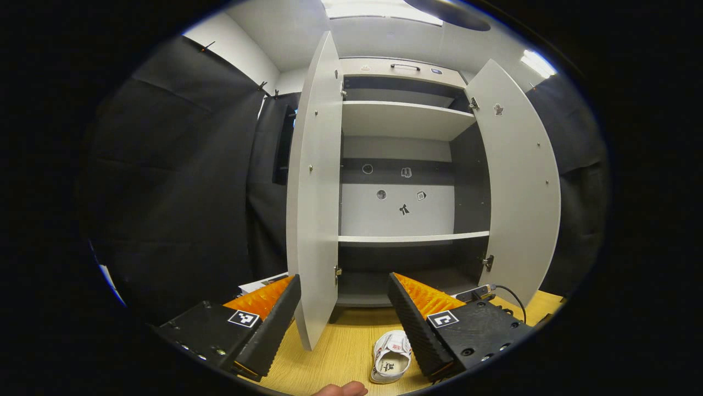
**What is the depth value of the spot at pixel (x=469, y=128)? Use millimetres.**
I'd estimate 491 millimetres.

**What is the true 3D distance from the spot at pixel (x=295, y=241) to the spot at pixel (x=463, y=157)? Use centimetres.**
Straight line: 69.1 centimetres.

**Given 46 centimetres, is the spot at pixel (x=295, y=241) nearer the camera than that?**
yes

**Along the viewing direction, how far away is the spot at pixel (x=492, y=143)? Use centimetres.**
I'd estimate 37.6 centimetres.

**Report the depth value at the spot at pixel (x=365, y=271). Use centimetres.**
65.8 centimetres, roughly.

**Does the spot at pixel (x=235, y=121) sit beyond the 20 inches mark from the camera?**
yes

